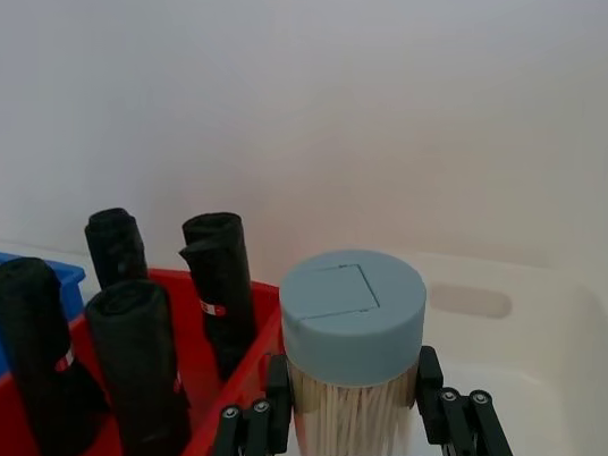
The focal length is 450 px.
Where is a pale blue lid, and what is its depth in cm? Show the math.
Position in the image: (352, 304)
Edge pixels: (283, 318), (422, 318)
Size in the image = 422 − 283 = 139 px
Real size ≈ 4.1 cm
Depth = focal length × real size / size in the image = 450 × 4.1 / 139 = 13.3 cm
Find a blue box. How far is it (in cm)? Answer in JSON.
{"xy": [73, 272], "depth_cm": 46.6}
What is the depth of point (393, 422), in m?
0.14
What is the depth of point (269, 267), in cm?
55.9
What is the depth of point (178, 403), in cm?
30.2
